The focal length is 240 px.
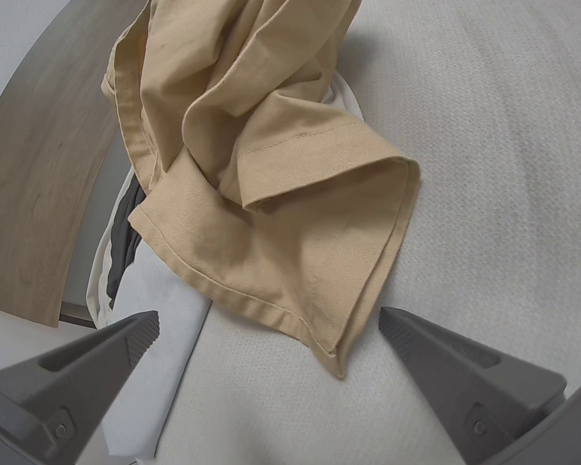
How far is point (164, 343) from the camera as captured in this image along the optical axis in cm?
18.2

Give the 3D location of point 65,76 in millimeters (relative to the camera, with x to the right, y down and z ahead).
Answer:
(-658, -434, 406)

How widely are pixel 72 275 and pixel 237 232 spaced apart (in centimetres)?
76.1

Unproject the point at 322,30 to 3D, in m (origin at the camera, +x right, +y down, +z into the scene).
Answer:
(0.016, -0.084, 0.078)

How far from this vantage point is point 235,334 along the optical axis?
142mm

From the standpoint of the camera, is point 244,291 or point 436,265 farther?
point 244,291

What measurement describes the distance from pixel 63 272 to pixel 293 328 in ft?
2.425

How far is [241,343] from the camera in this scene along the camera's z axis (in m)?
0.136

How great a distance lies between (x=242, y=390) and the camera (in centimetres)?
12.5

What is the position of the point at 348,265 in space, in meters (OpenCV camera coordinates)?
(0.023, 0.013, 0.095)

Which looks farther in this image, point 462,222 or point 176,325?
point 176,325

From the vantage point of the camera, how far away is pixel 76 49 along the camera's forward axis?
1.324 feet

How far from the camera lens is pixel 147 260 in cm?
21.6

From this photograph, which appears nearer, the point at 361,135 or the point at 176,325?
the point at 361,135

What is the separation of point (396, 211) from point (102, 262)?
0.650 metres

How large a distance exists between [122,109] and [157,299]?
178 mm

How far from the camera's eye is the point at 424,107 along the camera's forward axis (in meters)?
0.092

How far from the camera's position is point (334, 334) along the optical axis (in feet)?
0.295

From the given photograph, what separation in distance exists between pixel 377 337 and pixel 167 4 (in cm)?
19.6

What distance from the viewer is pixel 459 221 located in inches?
3.07

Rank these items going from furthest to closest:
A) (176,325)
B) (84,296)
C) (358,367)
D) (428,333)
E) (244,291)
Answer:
(84,296), (176,325), (244,291), (358,367), (428,333)

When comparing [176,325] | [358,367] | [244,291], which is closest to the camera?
[358,367]

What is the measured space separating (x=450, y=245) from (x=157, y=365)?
0.766 ft
